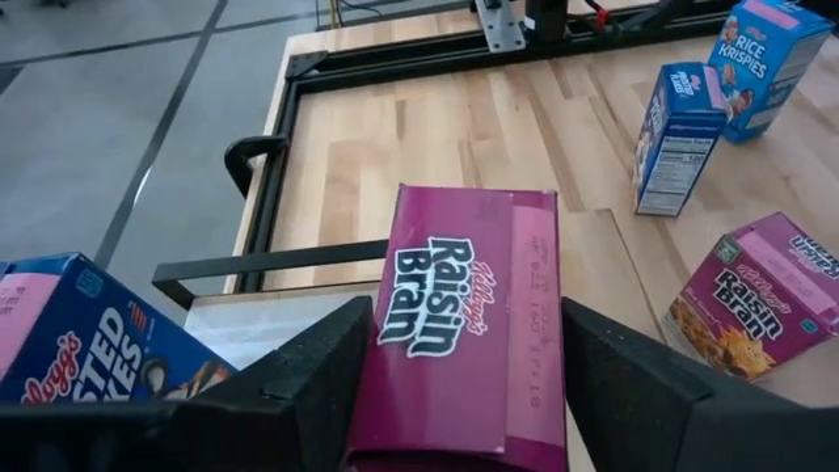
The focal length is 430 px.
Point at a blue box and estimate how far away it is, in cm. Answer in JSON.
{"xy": [774, 37], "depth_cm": 38.5}
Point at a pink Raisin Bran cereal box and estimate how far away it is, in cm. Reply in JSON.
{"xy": [462, 400], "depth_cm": 8.1}
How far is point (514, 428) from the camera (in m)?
0.078
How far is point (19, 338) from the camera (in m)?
0.101
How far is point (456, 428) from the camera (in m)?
0.078
